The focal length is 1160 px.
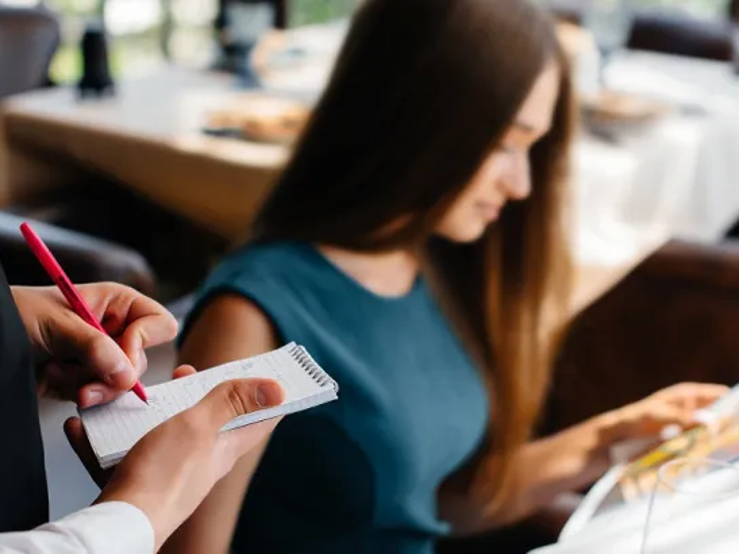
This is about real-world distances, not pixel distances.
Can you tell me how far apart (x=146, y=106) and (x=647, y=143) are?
103 cm

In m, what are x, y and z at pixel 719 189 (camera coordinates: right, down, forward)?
(0.73, -0.18, 2.42)

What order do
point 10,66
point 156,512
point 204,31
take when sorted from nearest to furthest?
point 156,512
point 10,66
point 204,31

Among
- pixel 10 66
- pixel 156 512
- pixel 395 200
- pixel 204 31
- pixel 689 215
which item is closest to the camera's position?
pixel 156 512

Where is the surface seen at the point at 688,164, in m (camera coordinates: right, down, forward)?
(0.63, -0.22, 2.30)

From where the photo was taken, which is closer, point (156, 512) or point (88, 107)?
point (156, 512)

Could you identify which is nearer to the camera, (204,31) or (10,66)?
(10,66)

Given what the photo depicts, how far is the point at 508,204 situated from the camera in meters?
1.32

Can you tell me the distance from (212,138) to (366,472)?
1269mm

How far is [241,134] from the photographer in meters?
2.21

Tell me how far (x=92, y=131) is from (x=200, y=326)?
53.8 inches

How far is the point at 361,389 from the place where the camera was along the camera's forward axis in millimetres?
1045

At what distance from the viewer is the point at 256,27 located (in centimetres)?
270

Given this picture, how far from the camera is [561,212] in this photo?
133cm

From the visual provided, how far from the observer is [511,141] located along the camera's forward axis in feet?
3.82

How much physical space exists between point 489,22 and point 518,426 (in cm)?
45

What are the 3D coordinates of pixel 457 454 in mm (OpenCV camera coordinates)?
(89, 181, 1178)

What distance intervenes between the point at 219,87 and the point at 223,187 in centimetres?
61

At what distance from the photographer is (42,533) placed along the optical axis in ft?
1.83

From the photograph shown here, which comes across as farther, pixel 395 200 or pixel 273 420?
pixel 395 200

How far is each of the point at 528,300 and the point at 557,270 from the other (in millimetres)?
53

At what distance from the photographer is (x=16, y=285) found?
70 cm

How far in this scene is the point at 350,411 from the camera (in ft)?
3.41
